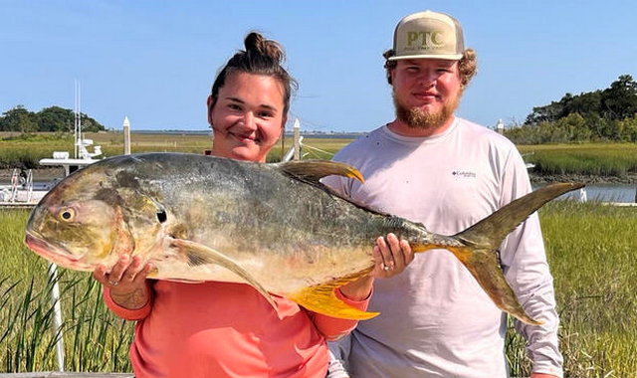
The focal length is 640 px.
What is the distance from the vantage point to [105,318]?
4441mm

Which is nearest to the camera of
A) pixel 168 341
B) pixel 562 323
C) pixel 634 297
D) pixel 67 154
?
pixel 168 341

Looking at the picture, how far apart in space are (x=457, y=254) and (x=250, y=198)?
90 cm

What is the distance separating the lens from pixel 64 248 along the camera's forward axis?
1964mm

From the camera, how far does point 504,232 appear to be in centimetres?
255

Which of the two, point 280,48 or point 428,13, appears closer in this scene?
point 280,48

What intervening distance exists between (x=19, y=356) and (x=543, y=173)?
3571 cm

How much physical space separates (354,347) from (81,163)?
57.4 feet

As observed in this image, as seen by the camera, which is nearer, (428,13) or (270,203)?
(270,203)

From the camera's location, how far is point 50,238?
1.96 m

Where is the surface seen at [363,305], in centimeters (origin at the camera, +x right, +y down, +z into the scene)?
(17, 45, 246)

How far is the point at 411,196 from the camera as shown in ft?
9.44

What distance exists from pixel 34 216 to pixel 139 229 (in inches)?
12.9

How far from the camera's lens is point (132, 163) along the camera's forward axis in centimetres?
209

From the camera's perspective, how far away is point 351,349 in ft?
9.86

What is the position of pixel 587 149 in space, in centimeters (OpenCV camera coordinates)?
(1870, -273, 4469)

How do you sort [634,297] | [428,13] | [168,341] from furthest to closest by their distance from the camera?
[634,297] → [428,13] → [168,341]

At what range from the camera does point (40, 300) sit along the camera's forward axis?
4199mm

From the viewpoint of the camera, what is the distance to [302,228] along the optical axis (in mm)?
2281

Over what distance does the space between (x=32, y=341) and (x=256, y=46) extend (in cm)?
274

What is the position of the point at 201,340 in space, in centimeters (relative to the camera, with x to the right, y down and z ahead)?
(-39, 51, 216)

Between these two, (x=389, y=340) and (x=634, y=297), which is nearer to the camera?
(x=389, y=340)

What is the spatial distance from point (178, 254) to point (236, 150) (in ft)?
1.77
